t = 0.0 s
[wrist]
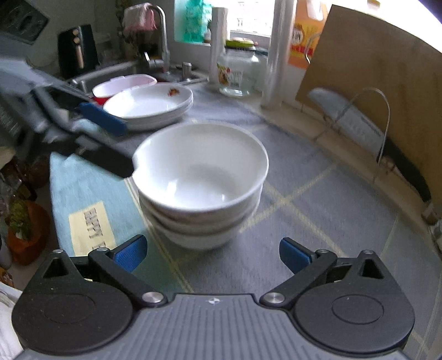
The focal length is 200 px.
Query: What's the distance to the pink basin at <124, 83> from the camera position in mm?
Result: 619 millimeters
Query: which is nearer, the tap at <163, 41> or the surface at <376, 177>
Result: The surface at <376, 177>
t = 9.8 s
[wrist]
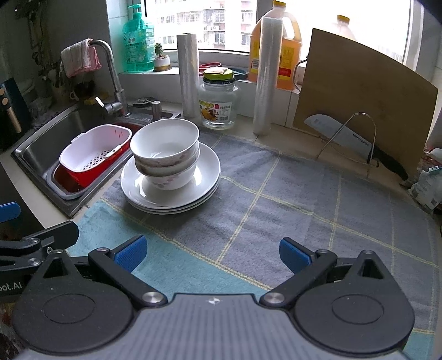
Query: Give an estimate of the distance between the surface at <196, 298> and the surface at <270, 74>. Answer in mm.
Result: 469 millimeters
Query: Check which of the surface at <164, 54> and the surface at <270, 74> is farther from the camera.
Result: The surface at <164, 54>
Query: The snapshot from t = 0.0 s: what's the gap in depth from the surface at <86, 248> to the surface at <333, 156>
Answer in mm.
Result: 132 millimeters
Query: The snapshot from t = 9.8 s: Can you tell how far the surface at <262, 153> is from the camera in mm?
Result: 453 millimeters
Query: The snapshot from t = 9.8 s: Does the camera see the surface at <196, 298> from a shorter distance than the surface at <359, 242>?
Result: Yes
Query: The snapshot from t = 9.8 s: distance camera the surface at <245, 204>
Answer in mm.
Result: 358 millimeters
